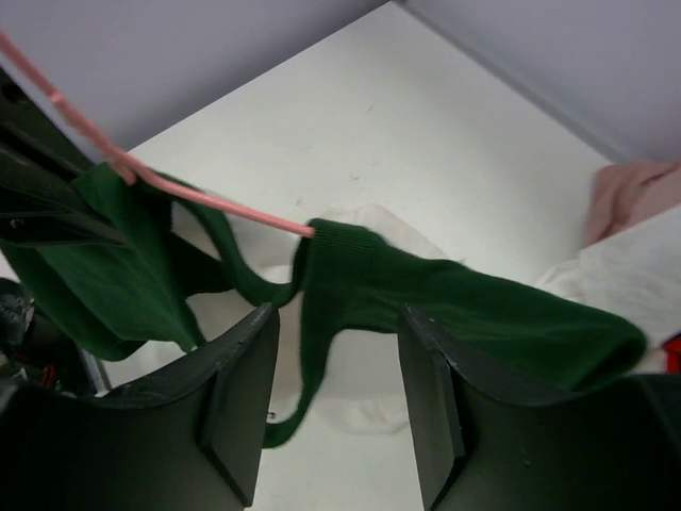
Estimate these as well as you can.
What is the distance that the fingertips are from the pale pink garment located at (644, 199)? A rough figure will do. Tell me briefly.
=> Distance is 37 cm.
